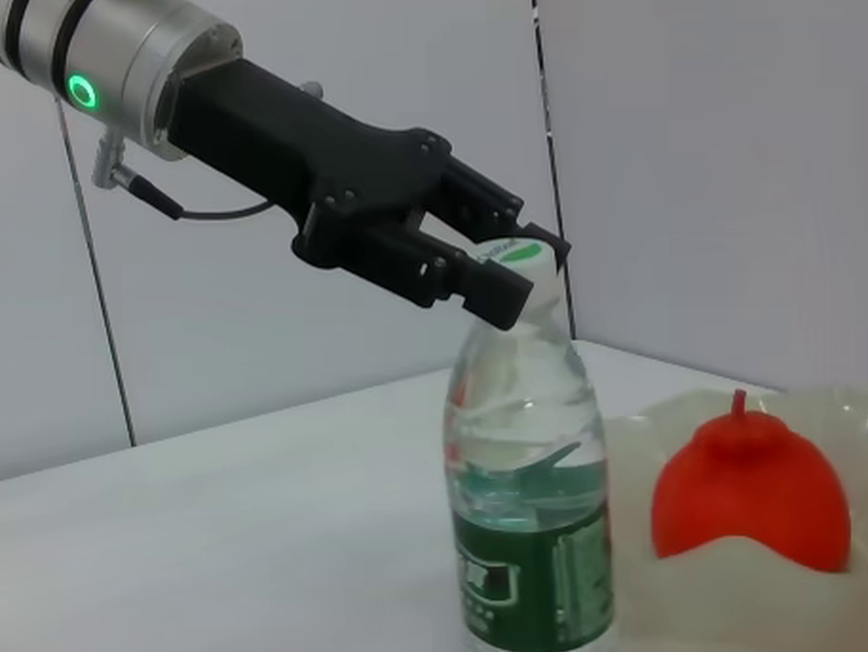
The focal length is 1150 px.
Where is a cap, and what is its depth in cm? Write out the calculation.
Position in the image: (528, 259)
Edges: (501, 239), (557, 301)
Span in pixels = √((557 - 501)² + (301 - 239)²) = 84 px
True span ≈ 3.0 cm
Depth = focal length × true span / span in pixels = 1150 × 3.0 / 84 = 41.1 cm
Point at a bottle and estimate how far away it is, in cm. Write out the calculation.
Position in the image: (525, 459)
Edges: (448, 487), (604, 478)
Span in pixels = √((604 - 448)² + (487 - 478)²) = 156 px
True span ≈ 5.6 cm
Depth = focal length × true span / span in pixels = 1150 × 5.6 / 156 = 41.3 cm
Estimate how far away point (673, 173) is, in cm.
84.6
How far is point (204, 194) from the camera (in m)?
0.917
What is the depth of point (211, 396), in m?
0.948
